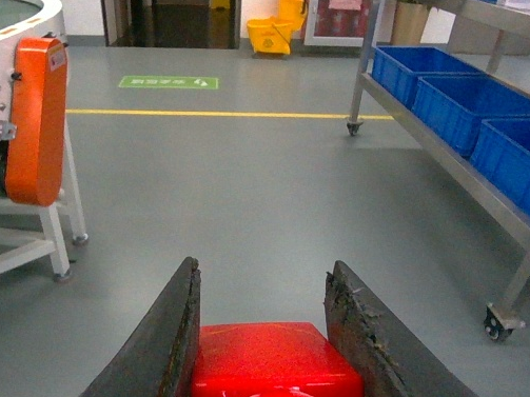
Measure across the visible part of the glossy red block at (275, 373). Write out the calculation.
Real size ≈ 3.1 cm
Edge pixels: (194, 373), (357, 373)
Apparent size = 357 − 194 = 163 px
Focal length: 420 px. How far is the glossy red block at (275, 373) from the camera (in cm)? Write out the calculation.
Distance = focal length × real size ÷ apparent size = 420 × 3.1 ÷ 163 = 8.0 cm
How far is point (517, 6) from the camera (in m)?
1.354
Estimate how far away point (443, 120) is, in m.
1.644
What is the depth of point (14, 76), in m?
1.065
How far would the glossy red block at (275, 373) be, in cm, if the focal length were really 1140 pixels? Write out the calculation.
Distance = focal length × real size ÷ apparent size = 1140 × 3.1 ÷ 163 = 21.7 cm
